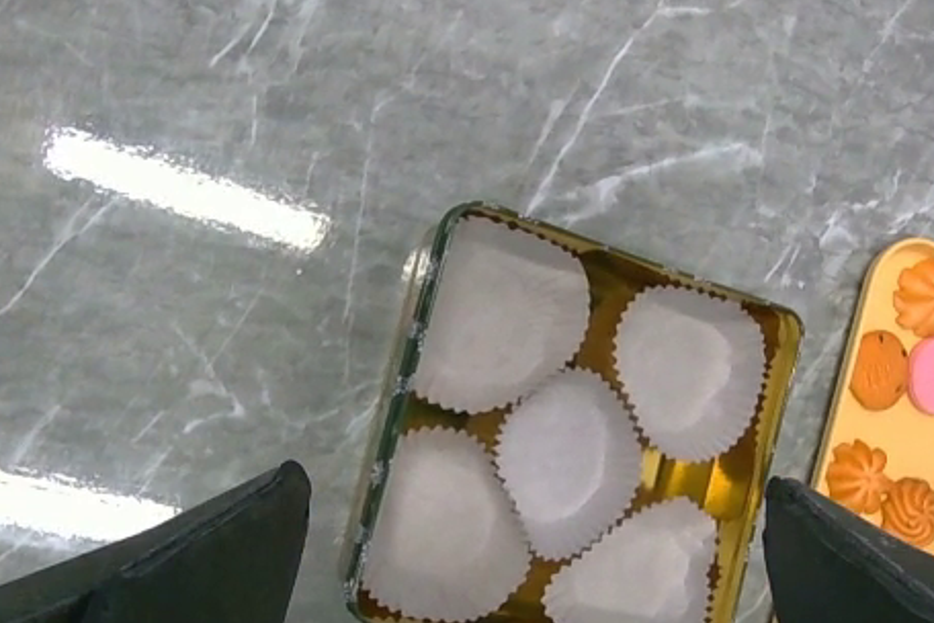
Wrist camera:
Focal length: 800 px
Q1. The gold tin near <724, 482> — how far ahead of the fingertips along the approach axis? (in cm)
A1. 13.0

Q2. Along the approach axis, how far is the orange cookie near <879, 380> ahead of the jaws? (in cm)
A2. 20.6

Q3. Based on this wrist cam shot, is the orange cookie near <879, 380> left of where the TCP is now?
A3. nope

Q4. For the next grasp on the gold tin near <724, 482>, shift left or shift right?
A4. right

